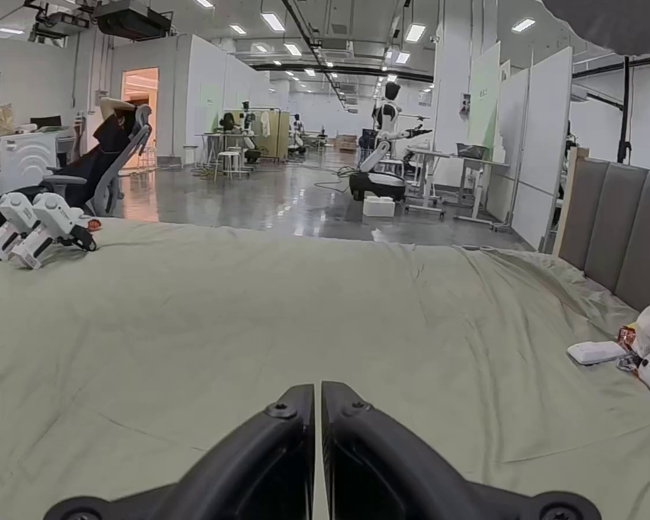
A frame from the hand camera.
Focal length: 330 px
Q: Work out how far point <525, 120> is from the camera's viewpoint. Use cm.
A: 275.7 centimeters
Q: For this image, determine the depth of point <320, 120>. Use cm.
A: 677.8 centimeters
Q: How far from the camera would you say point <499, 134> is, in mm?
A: 3248 millimeters
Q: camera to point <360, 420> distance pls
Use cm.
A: 7.7 centimeters
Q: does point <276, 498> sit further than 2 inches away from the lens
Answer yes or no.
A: yes
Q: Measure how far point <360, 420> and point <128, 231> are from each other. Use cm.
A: 105.7 centimeters
